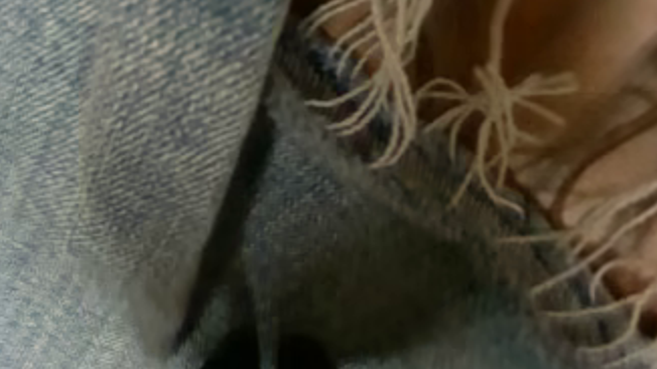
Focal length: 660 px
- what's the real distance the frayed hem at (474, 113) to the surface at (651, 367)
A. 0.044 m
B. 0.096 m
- A. 0.044 m
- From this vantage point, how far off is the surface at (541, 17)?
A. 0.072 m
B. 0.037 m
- A. 0.072 m
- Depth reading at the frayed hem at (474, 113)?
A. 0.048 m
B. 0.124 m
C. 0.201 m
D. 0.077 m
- D. 0.077 m
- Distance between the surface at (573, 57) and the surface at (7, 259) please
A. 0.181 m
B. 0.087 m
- B. 0.087 m
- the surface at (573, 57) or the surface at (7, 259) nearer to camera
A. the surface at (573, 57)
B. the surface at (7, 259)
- A. the surface at (573, 57)
